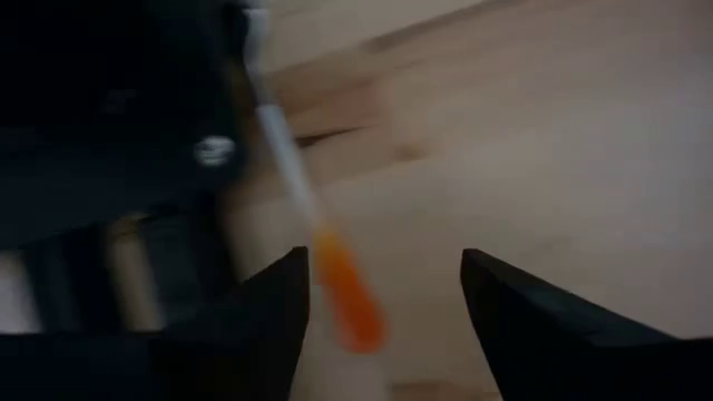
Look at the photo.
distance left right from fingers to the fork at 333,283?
Close to 2.1 centimeters to the left.
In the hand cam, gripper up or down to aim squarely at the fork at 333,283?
That's a move down.
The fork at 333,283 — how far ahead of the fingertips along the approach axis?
Close to 3.2 centimeters.
